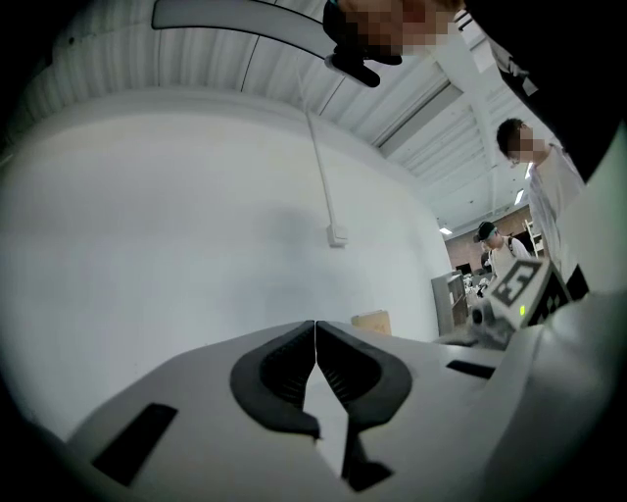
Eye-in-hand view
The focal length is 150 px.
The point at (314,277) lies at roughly 0.550 metres from the camera.
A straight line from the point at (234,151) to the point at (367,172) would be 0.926 metres long.
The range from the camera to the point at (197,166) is 0.441 metres.
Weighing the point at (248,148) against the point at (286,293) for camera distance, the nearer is the point at (286,293).
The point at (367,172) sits 1.029 metres from the camera.
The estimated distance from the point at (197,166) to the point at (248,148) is 0.247 metres.
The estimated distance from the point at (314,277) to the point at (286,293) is 0.125 metres.
